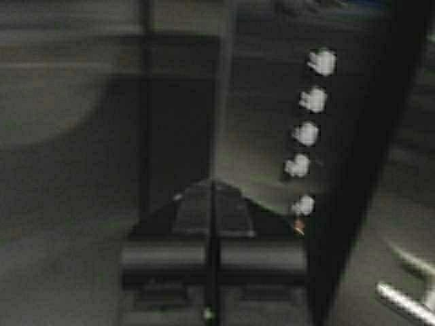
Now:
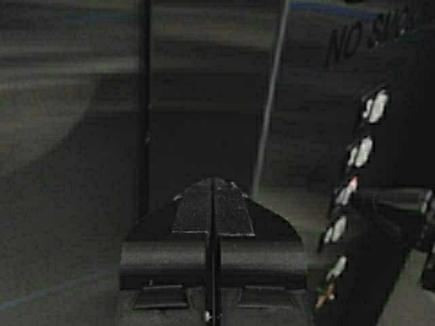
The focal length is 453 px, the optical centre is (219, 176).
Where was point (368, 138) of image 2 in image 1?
[321, 90]
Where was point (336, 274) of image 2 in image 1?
[304, 213]
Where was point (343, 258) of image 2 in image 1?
[310, 199]
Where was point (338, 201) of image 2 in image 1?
[297, 140]
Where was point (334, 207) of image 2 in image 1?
[294, 145]
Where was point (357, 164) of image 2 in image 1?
[313, 111]
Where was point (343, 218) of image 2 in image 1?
[305, 158]
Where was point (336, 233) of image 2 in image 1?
[299, 171]
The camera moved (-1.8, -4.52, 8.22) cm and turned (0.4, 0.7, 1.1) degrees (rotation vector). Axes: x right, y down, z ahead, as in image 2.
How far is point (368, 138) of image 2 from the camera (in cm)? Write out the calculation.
Match in image 1: (321, 90)
Lens distortion: small
With the camera's turn undone = (321, 90) rotated by (-0.4, -0.7, -1.1) degrees = (313, 92)
Parallax in x = 313 - 368 = -55 px
Pixels from centre = 313 - 219 = 94 px
Depth = (focal length · move right - pixels from centre · move ahead) / parallax = (453 · (-1.8) - 94 · 8.22) / (-55) = (-815.4 - 772.68) / (-55) = -1588.08 / (-55) = 28.9 cm
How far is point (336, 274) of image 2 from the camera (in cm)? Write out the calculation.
Match in image 1: (304, 213)
Lens distortion: small
With the camera's turn undone = (304, 213) rotated by (-0.4, -0.7, -1.1) degrees = (299, 215)
Parallax in y = 215 - 274 = -59 px
Pixels from centre = 215 - 176 = 39 px
Depth = (focal length · move down - pixels from centre · move ahead) / parallax = (453 · (-4.52) - 39 · 8.22) / (-59) = (-2047.56 - 320.58) / (-59) = -2368.14 / (-59) = 40.1 cm
